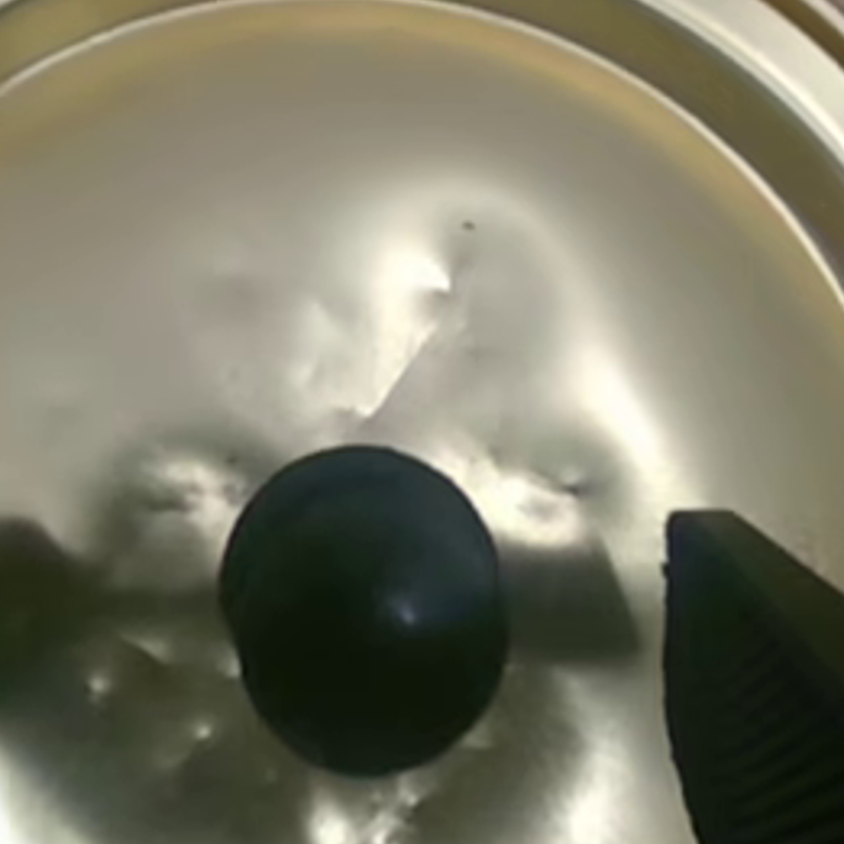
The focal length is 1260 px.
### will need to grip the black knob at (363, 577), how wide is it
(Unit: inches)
I'd say 1.0 inches.

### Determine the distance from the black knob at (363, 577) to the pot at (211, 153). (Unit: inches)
Roughly 1.9 inches in a straight line.

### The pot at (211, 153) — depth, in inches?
Its depth is about 5.4 inches.

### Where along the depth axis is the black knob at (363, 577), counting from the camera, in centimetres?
Close to 11.7 centimetres.

